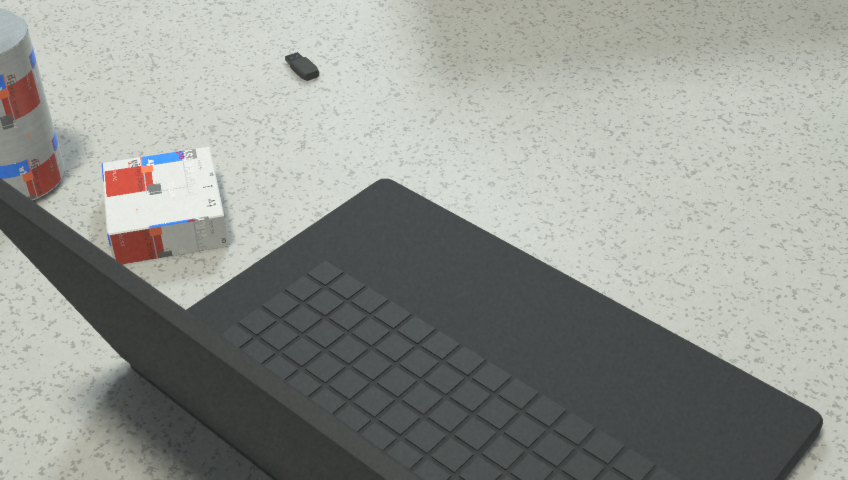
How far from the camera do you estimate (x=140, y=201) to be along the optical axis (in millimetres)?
730

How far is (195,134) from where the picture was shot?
834 mm

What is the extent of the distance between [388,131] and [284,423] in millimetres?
464

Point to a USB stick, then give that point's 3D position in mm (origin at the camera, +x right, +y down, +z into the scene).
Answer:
[302, 66], at (-97, -138, 890)

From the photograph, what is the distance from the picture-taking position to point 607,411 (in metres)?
0.61

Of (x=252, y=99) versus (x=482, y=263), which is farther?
(x=252, y=99)

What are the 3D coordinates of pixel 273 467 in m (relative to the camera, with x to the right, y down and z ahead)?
(-0.074, 0.112, 0.551)

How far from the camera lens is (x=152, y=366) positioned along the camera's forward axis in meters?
0.56

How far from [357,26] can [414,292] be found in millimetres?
347

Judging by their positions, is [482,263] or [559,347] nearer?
[559,347]

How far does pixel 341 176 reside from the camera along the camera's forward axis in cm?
79.5

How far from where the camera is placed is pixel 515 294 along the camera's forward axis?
0.68m

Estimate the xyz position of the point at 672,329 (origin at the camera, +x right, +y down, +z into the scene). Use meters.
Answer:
(0.151, 0.054, 0.678)

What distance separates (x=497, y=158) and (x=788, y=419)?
0.964 feet

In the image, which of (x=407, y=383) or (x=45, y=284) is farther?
(x=45, y=284)

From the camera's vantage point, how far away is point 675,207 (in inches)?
30.21

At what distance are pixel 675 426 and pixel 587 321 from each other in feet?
0.29

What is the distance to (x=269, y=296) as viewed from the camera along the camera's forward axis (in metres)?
0.68
